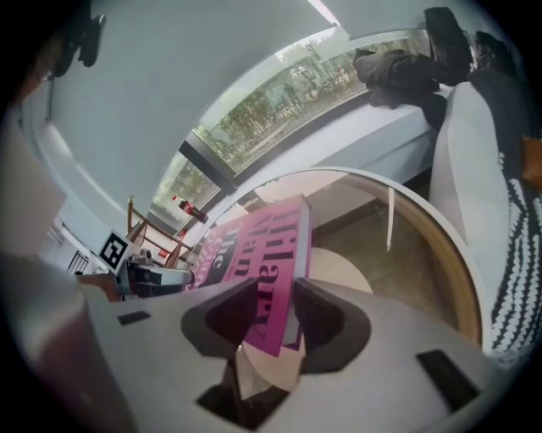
Operator: Report the depth value at the spot at pixel (x=196, y=196).
A: 3.129 m
B: 0.441 m
C: 0.847 m
D: 1.628 m
Robot: C: 0.847 m
Operator: Report the depth value at the spot at pixel (x=313, y=156).
A: 0.401 m
B: 0.122 m
C: 0.728 m
D: 0.221 m
Robot: A: 0.401 m
Operator: Could you check which is nearer to the camera, the spot at pixel (x=163, y=243) or the spot at pixel (x=201, y=116)?
A: the spot at pixel (x=163, y=243)
B: the spot at pixel (x=201, y=116)
Robot: B: the spot at pixel (x=201, y=116)
